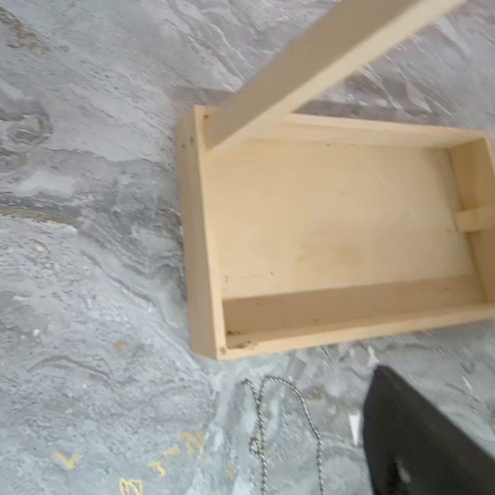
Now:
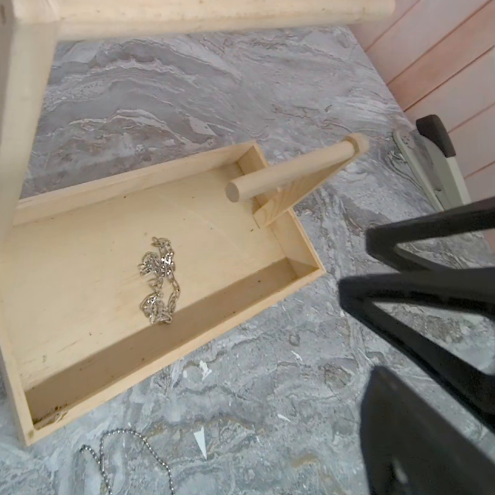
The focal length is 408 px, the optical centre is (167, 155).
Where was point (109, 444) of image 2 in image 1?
[269, 389]
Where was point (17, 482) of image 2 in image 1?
[183, 386]
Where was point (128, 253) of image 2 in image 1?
[318, 206]
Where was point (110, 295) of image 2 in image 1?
[297, 242]
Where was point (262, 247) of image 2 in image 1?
[456, 253]
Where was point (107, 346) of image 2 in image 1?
[285, 291]
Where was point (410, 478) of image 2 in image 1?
on the gripper
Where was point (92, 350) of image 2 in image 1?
[271, 289]
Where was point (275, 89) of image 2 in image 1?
out of view
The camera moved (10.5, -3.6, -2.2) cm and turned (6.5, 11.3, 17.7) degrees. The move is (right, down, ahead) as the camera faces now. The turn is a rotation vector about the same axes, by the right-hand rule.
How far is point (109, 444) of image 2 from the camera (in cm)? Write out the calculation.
In image 1: (269, 389)
Lens distortion: small, but non-square pixels can throw off triangulation
Depth ≈ 29.7 cm
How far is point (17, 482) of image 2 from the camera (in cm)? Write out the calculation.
In image 1: (183, 386)
Lens distortion: small, but non-square pixels can throw off triangulation
Depth ≈ 26.7 cm
